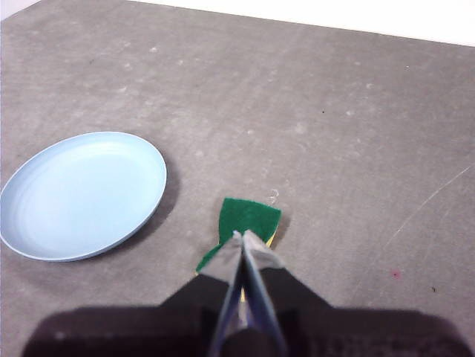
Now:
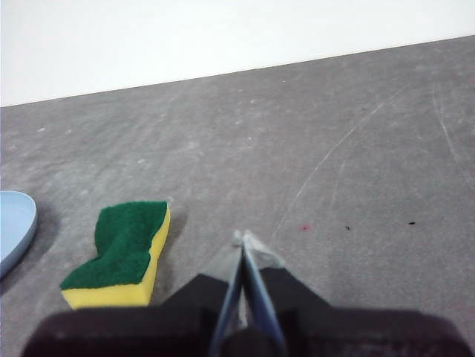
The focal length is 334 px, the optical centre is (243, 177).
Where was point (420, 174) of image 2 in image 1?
out of view
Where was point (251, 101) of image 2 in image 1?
[367, 85]
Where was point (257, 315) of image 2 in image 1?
on the gripper
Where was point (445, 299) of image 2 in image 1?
out of view
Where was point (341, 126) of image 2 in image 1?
[455, 159]
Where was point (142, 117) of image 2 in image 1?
[251, 69]
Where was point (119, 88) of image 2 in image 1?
[228, 12]
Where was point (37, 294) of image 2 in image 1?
[167, 254]
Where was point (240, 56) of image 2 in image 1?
[368, 15]
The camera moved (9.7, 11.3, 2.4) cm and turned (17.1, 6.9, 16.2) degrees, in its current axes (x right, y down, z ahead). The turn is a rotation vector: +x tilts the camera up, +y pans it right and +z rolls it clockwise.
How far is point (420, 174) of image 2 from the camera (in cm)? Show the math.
Match in image 1: out of view, so can't triangulate
Depth by eye ≈ 33.6 cm
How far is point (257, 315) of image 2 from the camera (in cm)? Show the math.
Match in image 1: it moves with the camera, so can't triangulate
Depth by eye ≈ 9.8 cm
